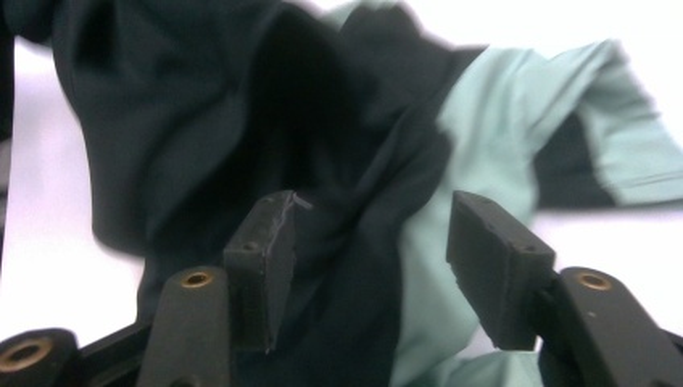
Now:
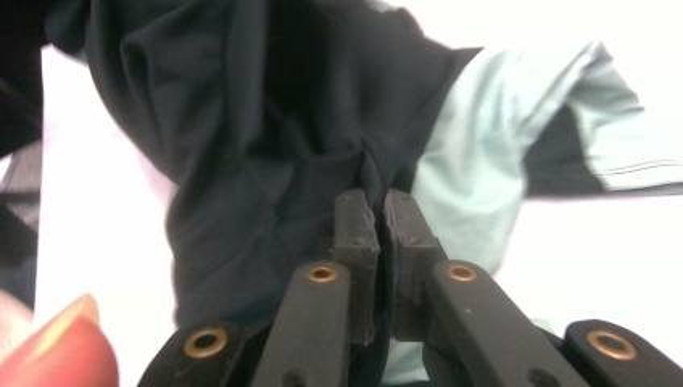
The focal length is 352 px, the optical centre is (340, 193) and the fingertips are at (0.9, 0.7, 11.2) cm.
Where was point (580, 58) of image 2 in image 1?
[593, 59]
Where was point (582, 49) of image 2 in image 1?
[594, 49]
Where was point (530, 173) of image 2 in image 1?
[540, 182]
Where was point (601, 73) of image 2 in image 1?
[614, 76]
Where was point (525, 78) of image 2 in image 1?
[534, 78]
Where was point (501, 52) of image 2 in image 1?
[509, 50]
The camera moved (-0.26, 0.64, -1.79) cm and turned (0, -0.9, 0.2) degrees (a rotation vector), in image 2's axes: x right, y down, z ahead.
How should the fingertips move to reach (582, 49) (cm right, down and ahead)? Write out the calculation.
In image 1: (594, 49)
Lens distortion: small
With the camera's turn undone = (594, 49) rotated by (0, 0.9, -0.2) degrees = (602, 46)
Disparity in x = 602 - 582 = 20 px
Pixels from centre = 602 - 340 = 262 px
Depth = (focal length · move right - pixels from centre · move ahead) / disparity = (352 · (-0.26) - 262 · (-1.79)) / 20 = (-91.52 - (-468.98)) / 20 = 377.46 / 20 = 18.9 cm
Right of the camera = (x - centre x) · depth / focal length = (582 - 340) · 18.9 / 352 = 13.0 cm
Down from the camera = (y - centre y) · depth / focal length = (49 - 193) · 18.9 / 352 = -7.7 cm
Offset = (right, down, depth) - fingertips = (13.0, -7.7, 18.9) - (0.9, 0.7, 11.2) = (12.1, -8.4, 7.7) cm
Between the fingers? no
